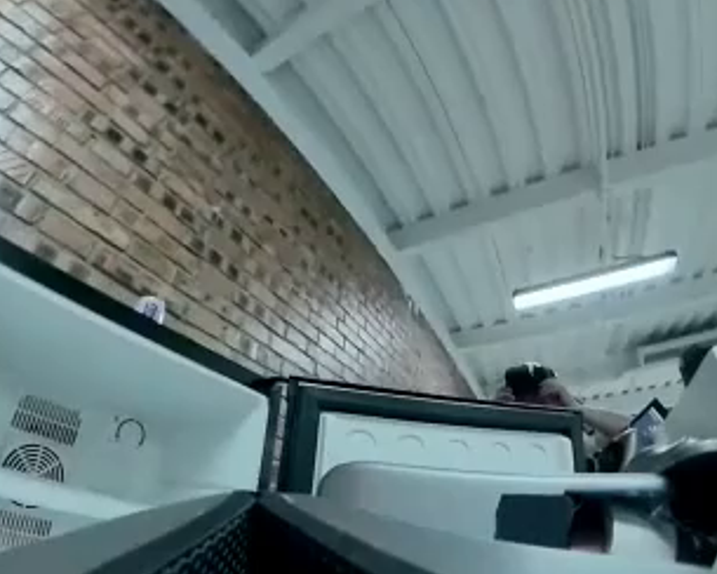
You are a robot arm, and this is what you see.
sensor-to-spot at pixel <483, 299> distance: 329.0 centimetres
greater camera distance (the spot at pixel <537, 419>, the spot at pixel <109, 34>): The spot at pixel <109, 34>
closer to viewer the spot at pixel <5, 137> vs the spot at pixel <363, 205>: The spot at pixel <5, 137>
the spot at pixel <106, 95> depth: 66.3 centimetres
straight-line distance the spot at pixel <5, 137> to the spot at pixel <184, 224>: 45.2 centimetres
